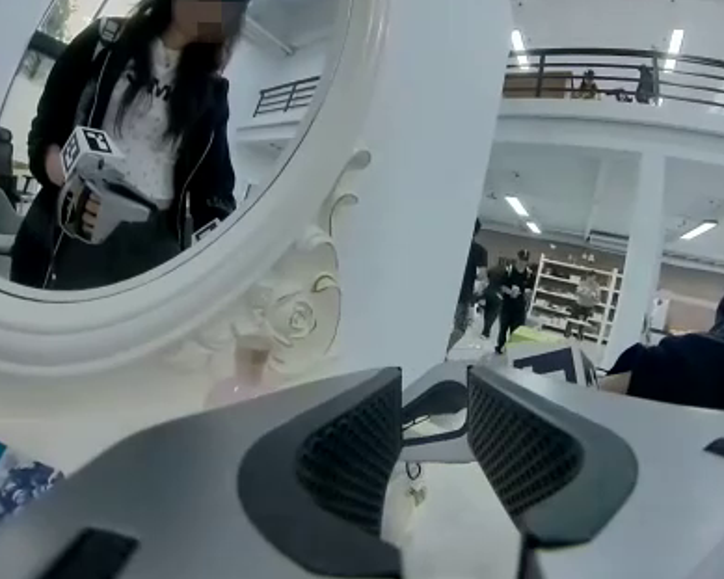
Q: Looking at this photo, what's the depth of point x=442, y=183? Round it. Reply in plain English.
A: Approximately 0.57m.
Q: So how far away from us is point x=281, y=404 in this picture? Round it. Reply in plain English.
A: Point x=281, y=404 sits about 0.09m away.
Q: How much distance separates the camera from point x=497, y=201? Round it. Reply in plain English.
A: Approximately 4.00m.
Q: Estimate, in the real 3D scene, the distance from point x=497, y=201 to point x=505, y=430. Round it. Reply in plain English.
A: I get 4.67m.
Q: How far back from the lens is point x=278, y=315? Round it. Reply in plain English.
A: Somewhere near 0.33m.
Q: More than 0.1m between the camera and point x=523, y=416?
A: No
